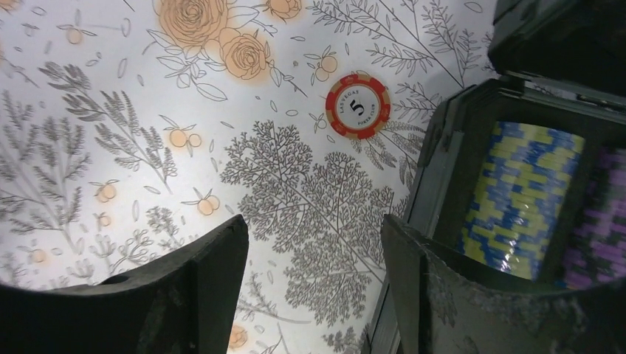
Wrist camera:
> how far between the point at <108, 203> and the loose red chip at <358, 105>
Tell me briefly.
Straight line: 17.7 cm.
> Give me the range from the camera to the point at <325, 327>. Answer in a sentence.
The point at <325, 327> sits about 21.8 cm away.
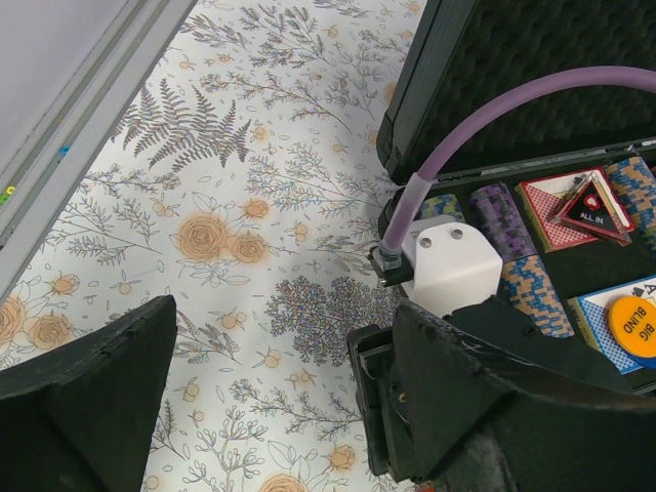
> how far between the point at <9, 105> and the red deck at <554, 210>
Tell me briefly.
Straight line: 49.7 cm.
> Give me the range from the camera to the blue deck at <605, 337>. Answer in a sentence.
The blue deck at <605, 337> sits about 36.5 cm away.
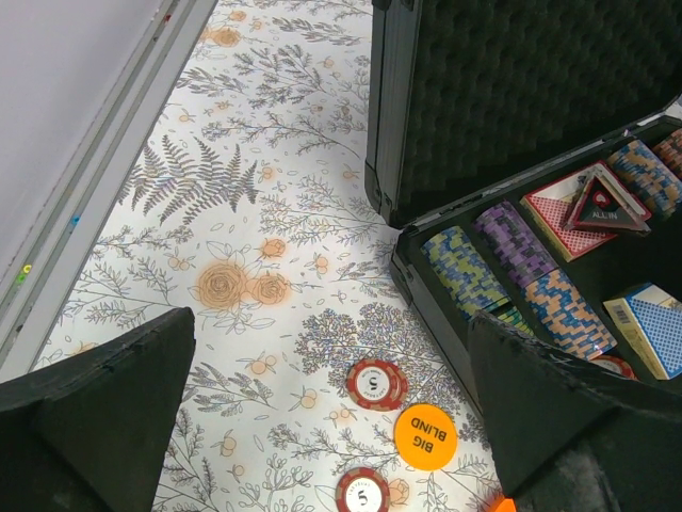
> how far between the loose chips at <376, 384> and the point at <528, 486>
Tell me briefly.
Straight line: 26.8 cm.
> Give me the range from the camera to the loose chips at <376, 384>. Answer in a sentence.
The loose chips at <376, 384> sit about 36.3 cm away.
